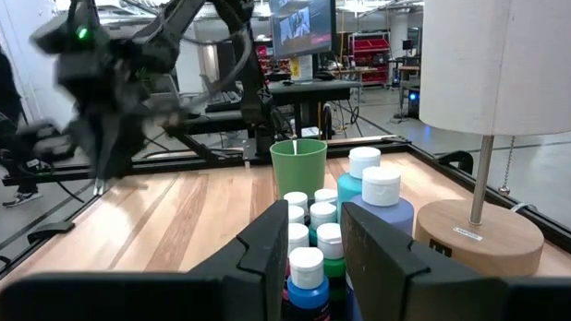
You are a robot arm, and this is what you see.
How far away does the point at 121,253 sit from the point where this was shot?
Its depth is about 0.429 meters.

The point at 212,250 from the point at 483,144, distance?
Around 0.376 meters, point to point.

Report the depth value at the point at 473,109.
I'd estimate 0.293 meters.

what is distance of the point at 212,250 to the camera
It's about 0.419 meters away.

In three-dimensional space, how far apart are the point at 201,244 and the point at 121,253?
approx 0.115 meters

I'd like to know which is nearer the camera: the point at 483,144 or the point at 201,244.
It looks like the point at 483,144 is nearer.

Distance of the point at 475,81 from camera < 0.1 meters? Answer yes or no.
No.

